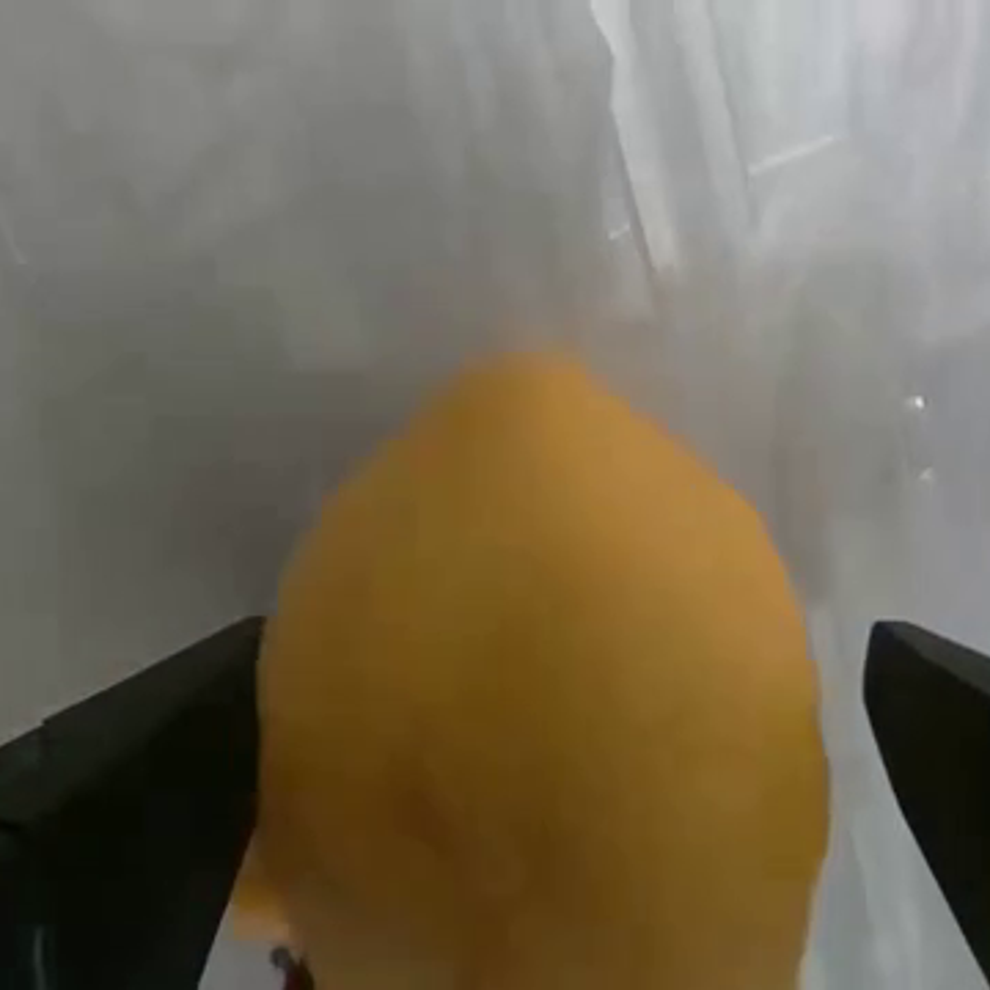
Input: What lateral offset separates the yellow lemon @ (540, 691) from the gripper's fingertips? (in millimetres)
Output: 7 to the left
